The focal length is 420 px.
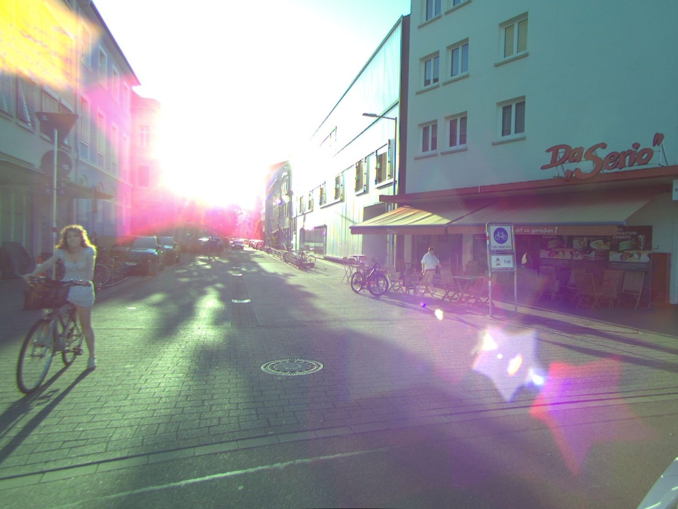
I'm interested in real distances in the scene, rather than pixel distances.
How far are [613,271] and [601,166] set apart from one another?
3.00m

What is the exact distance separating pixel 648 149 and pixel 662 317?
3.98 m

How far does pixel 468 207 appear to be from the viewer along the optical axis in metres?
14.6

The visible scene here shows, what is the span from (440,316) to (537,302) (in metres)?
3.81

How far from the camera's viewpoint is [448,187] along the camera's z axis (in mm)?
17193

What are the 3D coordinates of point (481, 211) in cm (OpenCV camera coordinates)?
(461, -136, 1348)

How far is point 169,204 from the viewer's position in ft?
165

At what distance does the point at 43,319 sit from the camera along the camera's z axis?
422 centimetres

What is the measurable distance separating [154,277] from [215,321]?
416 inches

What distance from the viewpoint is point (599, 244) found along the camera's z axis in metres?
12.2

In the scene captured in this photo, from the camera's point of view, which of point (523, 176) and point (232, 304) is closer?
point (232, 304)

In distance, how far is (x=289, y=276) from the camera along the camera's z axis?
807 inches

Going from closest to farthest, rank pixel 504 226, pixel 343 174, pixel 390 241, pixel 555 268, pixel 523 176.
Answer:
pixel 504 226 < pixel 555 268 < pixel 523 176 < pixel 390 241 < pixel 343 174

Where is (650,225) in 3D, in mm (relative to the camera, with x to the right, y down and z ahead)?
(8514, -775, 11239)

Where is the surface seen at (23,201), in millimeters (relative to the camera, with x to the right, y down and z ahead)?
(-11261, -1808, 15358)

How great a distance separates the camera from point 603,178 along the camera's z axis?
11.1 metres

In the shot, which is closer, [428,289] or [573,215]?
[573,215]

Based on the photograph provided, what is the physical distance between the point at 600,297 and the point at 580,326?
497cm

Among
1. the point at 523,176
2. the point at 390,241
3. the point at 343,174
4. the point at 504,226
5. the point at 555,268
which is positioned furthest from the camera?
the point at 343,174

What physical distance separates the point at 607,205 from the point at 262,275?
15.0 meters

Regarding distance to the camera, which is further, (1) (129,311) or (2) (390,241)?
(2) (390,241)

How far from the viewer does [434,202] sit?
57.2ft

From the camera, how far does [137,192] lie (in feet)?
127
